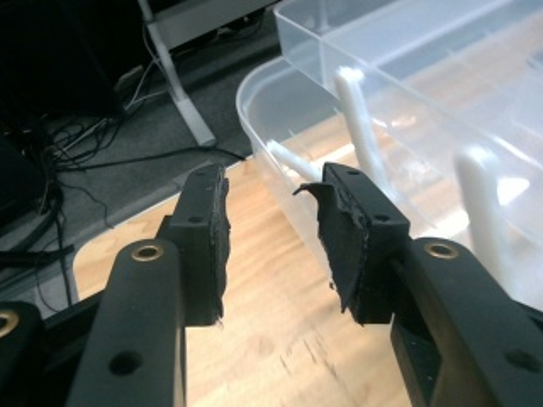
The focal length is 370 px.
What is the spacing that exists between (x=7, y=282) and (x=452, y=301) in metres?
1.413

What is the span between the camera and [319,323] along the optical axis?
0.277 m

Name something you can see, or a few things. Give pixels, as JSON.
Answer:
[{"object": "clear tray", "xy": [435, 119]}]

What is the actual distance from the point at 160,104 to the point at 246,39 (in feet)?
1.974

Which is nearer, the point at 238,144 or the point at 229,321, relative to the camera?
the point at 229,321

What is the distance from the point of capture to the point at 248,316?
11.33 inches

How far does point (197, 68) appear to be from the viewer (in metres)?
1.800

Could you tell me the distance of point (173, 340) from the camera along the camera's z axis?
54mm

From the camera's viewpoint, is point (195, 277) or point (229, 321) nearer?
point (195, 277)

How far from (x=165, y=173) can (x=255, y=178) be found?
41.87 inches

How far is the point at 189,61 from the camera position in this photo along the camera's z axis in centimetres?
186.0

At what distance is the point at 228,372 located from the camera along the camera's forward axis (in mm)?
263

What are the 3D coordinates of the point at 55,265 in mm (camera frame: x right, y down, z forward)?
(-709, 203, 1155)

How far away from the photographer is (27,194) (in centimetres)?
126.2

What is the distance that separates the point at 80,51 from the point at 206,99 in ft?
1.775

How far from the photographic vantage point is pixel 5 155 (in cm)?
114.7

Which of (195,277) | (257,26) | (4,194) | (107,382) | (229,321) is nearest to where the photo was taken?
(107,382)

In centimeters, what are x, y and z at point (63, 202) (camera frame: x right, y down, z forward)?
(-79.7, -0.3, 135.5)
